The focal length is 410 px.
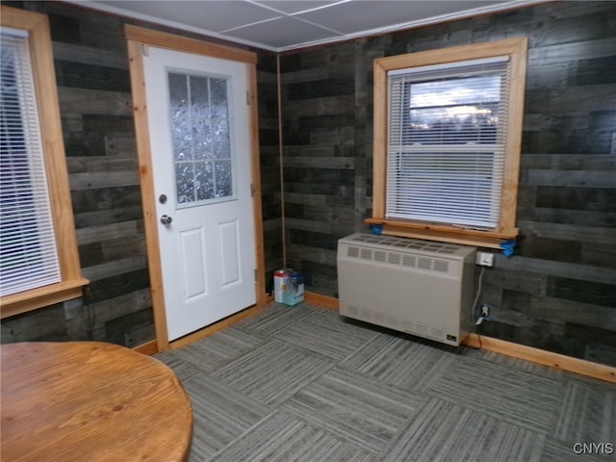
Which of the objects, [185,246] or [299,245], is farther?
[299,245]

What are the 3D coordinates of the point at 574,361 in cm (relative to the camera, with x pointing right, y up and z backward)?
(171, -84, -265)

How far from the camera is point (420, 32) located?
2.91 metres

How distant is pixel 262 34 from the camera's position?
122 inches

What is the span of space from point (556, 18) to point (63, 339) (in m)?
3.50

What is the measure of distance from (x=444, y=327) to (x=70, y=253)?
2.44m

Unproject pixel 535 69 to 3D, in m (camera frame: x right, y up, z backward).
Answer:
(1.39, 0.99, -2.53)

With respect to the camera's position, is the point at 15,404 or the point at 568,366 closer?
the point at 15,404

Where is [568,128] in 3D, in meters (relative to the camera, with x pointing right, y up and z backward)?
(1.56, 0.62, -2.48)

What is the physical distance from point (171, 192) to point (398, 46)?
196 centimetres

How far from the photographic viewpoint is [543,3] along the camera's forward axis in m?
2.44

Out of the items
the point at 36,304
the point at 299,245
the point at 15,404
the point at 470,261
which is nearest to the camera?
the point at 15,404

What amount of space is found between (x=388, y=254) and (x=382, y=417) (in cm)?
115

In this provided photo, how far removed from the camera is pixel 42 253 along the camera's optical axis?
2.38m

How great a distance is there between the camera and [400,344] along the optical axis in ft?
10.2

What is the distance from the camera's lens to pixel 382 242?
3.19 m

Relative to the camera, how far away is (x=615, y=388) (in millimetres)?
2479

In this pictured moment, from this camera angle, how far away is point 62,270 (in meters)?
2.46

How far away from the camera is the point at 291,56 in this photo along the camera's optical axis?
3.59 metres

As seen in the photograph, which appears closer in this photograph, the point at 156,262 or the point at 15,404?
the point at 15,404

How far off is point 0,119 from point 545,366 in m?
3.53

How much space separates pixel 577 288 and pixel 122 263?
115 inches

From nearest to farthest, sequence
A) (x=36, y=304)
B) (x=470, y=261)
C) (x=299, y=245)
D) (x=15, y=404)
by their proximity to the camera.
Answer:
(x=15, y=404)
(x=36, y=304)
(x=470, y=261)
(x=299, y=245)
